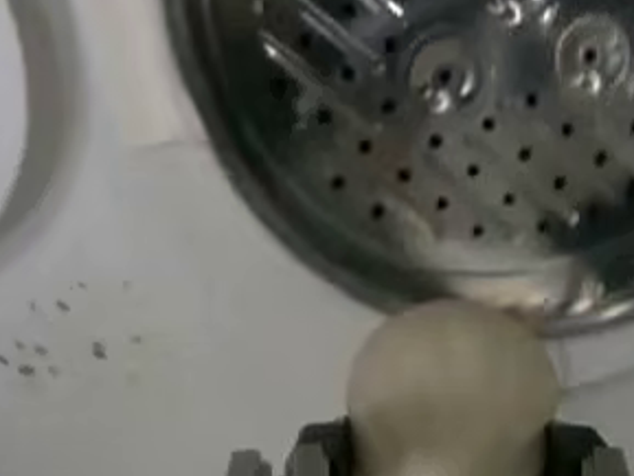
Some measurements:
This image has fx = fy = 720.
**Question:** Depth-wise, how much farther is the spot at (325,312) than the tray at (545,49)? Reply in plain English.
**Answer:** The front-to-back separation from the tray at (545,49) back to the spot at (325,312) is 20.3 cm.

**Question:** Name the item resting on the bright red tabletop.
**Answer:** The surface is whitish, not red; a perforated metal item is on it.

**Question:** Is the spot at (367,262) less than 20 cm away from where the picture was taken? (Y/N)
**Answer:** N.

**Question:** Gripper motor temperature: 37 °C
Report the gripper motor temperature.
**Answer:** 37 °C

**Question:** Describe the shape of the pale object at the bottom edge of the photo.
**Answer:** Its visible part is rounded, like a dome.

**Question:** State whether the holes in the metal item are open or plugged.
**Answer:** They look open.

